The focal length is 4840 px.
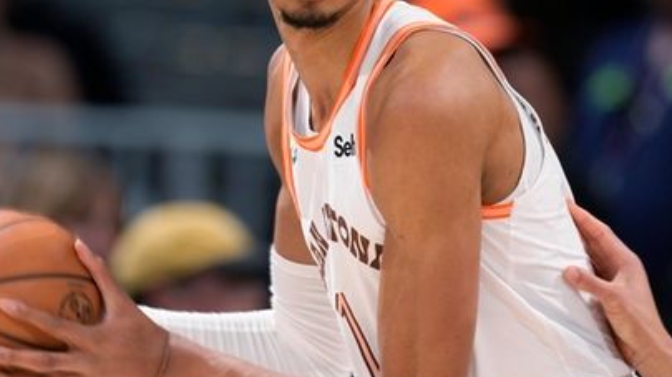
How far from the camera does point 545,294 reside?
1050 cm

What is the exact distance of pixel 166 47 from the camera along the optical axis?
24058 millimetres

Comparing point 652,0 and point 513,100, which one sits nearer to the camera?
point 513,100

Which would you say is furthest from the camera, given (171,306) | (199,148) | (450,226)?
(199,148)

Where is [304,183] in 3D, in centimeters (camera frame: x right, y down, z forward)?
(-7, -1, 1067)

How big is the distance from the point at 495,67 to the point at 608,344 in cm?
79

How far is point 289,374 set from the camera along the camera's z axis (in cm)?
1080

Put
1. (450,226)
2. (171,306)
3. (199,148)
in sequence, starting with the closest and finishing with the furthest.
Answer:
(450,226)
(171,306)
(199,148)

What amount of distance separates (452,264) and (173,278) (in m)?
7.51

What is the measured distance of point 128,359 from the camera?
10.1 m

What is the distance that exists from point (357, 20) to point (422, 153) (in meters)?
0.65

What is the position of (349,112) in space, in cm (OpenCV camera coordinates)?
(3, -16, 1030)

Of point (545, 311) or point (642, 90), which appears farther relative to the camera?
point (642, 90)

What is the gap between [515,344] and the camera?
1047 cm

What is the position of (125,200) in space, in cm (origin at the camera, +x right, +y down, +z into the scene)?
(-90, 5, 2077)

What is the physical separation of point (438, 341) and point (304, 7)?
0.81m

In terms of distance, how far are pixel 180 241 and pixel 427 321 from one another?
300 inches

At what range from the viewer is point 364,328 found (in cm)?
1064

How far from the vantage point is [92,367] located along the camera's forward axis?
1005 cm

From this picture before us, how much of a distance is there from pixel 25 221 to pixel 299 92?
0.72m

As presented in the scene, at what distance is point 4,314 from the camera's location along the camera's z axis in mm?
10257

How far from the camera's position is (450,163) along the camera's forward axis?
9.90 metres

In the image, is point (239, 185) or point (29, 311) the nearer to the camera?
point (29, 311)
